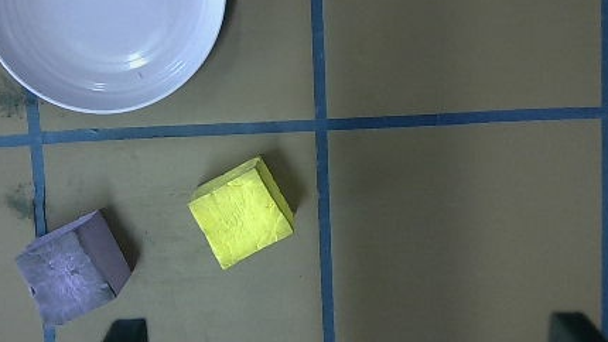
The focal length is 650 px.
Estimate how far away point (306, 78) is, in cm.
54.6
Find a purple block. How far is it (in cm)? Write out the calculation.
Position in the image: (72, 266)
Edge pixels: (30, 291), (120, 247)
Apparent size = √((120 - 30)² + (291 - 247)²) = 100 px
True size ≈ 7.6 cm
Distance = focal length × true size / apparent size = 650 × 7.6 / 100 = 49.4 cm
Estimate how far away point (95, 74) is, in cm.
54.0
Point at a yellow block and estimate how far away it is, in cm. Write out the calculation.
Position in the image: (242, 211)
Edge pixels: (203, 233), (282, 190)
Apparent size = √((282 - 203)² + (233 - 190)²) = 90 px
True size ≈ 7.0 cm
Distance = focal length × true size / apparent size = 650 × 7.0 / 90 = 50.6 cm
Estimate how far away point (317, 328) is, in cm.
56.2
